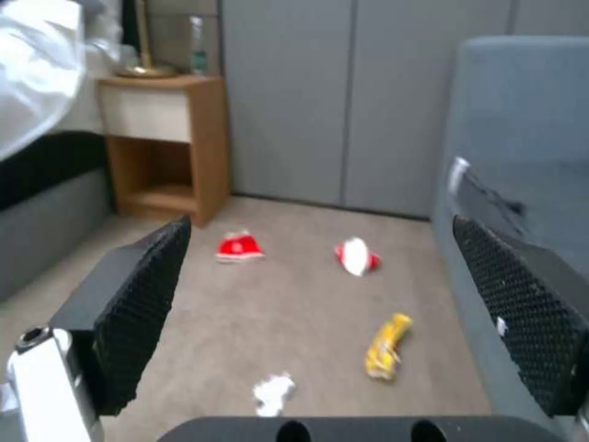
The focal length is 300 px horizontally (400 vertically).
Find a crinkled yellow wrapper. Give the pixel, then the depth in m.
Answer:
(386, 355), 0.708 m

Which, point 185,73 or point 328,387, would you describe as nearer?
point 328,387

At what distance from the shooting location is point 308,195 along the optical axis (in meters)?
1.451

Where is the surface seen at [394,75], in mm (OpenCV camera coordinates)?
(394, -433, 1185)

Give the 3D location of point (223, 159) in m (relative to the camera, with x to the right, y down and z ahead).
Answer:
(-0.327, -0.208, 1.370)

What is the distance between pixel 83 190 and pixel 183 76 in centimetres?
50.1

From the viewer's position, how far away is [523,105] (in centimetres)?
93.9

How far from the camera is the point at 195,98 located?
3.583ft

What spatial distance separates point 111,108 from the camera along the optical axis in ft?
3.653

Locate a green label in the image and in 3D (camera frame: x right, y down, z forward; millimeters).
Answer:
(197,53), at (-390, -504, 1204)

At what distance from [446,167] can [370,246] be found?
0.343 meters

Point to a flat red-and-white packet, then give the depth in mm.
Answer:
(240,248), 1069 mm

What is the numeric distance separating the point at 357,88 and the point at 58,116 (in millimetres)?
1036

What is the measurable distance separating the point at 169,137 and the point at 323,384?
86.0 cm

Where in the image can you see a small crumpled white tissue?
[273,392]

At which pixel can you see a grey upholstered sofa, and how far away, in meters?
[521, 141], 0.955 meters

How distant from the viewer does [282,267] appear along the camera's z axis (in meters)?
1.029

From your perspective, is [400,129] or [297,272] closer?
[297,272]

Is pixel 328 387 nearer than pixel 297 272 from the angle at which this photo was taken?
Yes

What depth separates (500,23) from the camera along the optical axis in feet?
3.450

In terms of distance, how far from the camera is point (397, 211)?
4.490 feet

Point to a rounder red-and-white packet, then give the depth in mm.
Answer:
(356, 256), 1037 mm

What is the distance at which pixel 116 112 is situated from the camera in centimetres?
111.4
